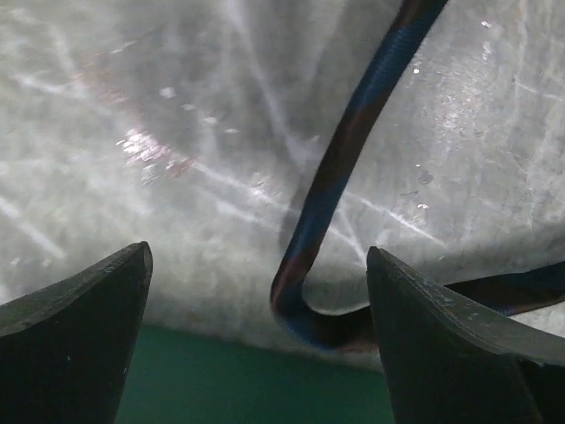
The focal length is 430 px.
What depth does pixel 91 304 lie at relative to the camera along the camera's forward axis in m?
0.102

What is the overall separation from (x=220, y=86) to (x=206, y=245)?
7.6cm

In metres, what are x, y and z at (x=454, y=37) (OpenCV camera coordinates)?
(0.064, -0.065, 0.160)

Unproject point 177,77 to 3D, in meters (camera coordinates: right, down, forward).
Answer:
(-0.042, -0.054, 0.171)

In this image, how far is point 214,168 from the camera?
188 mm

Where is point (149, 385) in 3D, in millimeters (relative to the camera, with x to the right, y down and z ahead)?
(-60, 78, 194)

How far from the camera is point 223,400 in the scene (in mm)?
195

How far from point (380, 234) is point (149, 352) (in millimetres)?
126

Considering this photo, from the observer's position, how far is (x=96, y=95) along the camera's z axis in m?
0.175

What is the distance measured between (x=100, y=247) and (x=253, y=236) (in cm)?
7.6

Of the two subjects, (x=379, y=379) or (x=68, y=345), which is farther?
(x=379, y=379)

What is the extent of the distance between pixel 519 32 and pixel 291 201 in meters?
0.110

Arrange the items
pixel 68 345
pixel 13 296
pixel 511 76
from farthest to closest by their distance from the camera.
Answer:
pixel 13 296
pixel 511 76
pixel 68 345

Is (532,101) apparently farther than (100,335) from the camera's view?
Yes

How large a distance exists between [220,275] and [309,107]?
94 millimetres

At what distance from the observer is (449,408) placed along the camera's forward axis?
3.17 inches

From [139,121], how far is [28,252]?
9.5cm

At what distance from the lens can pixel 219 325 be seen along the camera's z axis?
23.0cm

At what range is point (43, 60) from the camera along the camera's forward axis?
169mm

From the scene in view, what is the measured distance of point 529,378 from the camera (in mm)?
56

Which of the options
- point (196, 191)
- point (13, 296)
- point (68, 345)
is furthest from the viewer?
point (13, 296)

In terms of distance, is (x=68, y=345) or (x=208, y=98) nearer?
(x=68, y=345)

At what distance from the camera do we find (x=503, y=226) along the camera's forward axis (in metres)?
0.196
